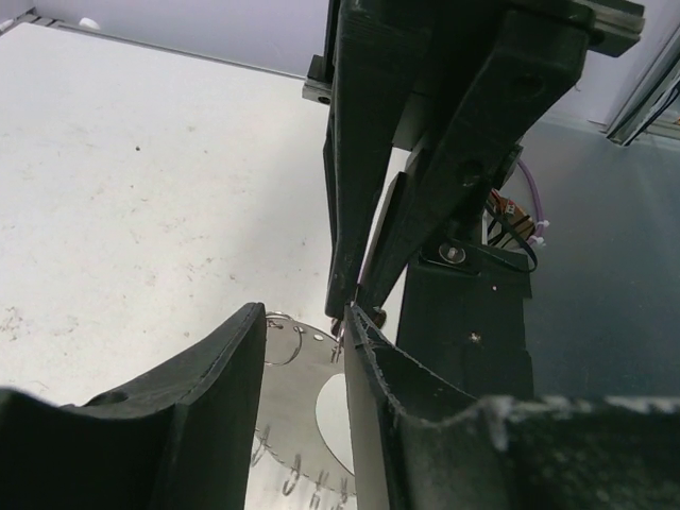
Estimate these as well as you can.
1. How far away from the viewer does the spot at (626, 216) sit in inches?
24.5 inches.
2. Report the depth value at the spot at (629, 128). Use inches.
28.4 inches.
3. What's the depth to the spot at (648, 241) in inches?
23.4 inches.
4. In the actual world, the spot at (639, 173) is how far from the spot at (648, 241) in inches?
5.8 inches.
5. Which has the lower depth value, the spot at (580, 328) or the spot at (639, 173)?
The spot at (580, 328).
